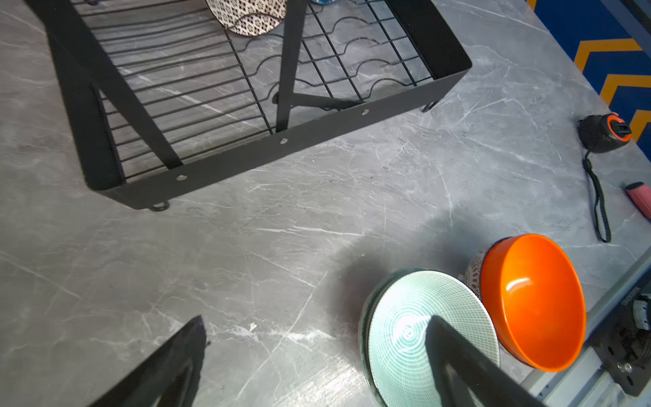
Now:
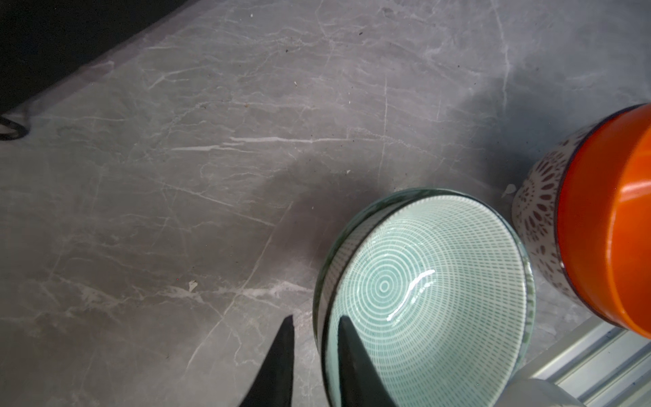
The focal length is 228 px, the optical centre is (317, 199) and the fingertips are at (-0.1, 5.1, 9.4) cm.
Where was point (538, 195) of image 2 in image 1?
[472, 279]
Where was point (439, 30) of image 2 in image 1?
[413, 181]
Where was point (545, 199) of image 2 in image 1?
[474, 281]
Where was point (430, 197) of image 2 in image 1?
[424, 271]
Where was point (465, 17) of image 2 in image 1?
[426, 176]
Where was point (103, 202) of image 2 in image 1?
[204, 258]
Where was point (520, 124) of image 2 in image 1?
[461, 238]
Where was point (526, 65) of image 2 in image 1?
[460, 205]
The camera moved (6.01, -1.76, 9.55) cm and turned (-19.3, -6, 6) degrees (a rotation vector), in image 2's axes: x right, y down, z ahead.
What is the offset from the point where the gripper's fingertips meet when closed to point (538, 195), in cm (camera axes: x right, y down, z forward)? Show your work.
Same point in image 1: (472, 279)
Lens distortion: small
Without the rotation = (472, 279) rotated by (19.3, 6, -6) degrees = (505, 184)
Shift in x = 505 - 538 = -33 px
Pixels from centre = 505 - 317 = 188 px
Depth = (focal length * move right - pixels from centre * move ahead) / shift = (228 * 6.01 - 188 * 9.55) / (-33) = (1370.28 - 1795.4) / (-33) = -425.12 / (-33) = 12.9 cm
Right of the camera = (x - centre x) * depth / focal length = (538 - 317) * 12.9 / 228 = 12.5 cm
Down from the camera = (y - centre y) * depth / focal length = (195 - 199) * 12.9 / 228 = -0.2 cm
From the fingertips = (right, down, depth) - fingertips = (12.5, -0.2, 12.9) - (-0.1, 5.1, 9.4) = (12.6, -5.3, 3.5) cm
Would closing now pinch that exact spot? no
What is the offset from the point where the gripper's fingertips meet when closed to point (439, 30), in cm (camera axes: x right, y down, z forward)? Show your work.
Same point in image 1: (413, 181)
Lens distortion: small, but non-square pixels can throw off triangulation
Depth by eye: about 16.9 cm
Right of the camera: about 9.1 cm
Down from the camera: about -11.7 cm
From the fingertips = (right, down, depth) - fingertips = (9.1, -11.7, 16.9) - (-0.1, 5.1, 9.4) = (9.2, -16.8, 7.5) cm
Would closing now pinch that exact spot? no
